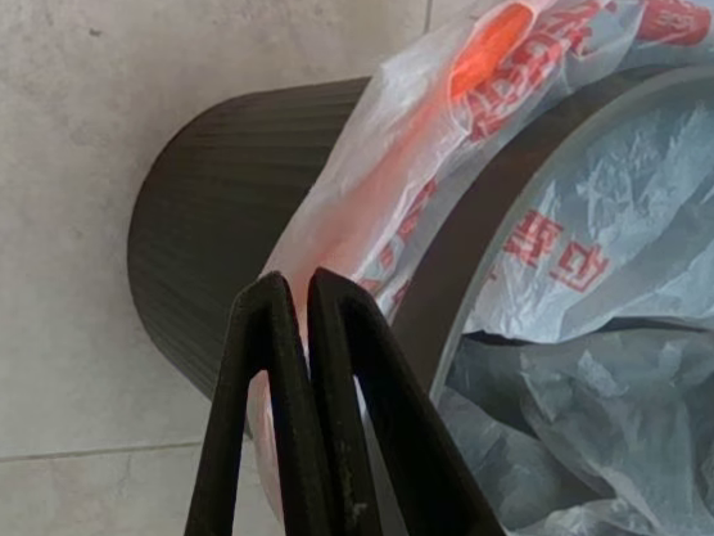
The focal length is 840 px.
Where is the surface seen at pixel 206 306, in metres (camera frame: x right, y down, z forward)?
(-0.074, 0.018, 0.401)

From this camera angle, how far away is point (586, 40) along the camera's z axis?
281 millimetres

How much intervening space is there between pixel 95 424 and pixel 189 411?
64 mm

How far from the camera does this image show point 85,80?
474mm

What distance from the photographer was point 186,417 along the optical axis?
1.782ft

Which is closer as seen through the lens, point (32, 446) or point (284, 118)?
point (284, 118)

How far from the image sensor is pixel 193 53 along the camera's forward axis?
0.505 m

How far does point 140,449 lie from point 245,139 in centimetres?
22.4

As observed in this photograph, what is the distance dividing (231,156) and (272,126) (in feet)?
0.086

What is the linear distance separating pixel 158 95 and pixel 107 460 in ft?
0.755

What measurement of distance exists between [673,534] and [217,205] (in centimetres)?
24.3

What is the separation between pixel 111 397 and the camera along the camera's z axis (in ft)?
1.677

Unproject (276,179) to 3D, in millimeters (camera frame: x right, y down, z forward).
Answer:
(-37, -40, 380)

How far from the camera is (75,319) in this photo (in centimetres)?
49.2

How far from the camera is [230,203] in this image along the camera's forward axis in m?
0.400

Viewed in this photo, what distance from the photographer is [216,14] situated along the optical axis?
50.9cm

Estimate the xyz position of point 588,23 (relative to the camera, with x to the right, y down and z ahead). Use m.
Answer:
(0.070, -0.075, 0.281)

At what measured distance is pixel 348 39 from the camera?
0.559 meters

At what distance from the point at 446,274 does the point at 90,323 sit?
30.9cm
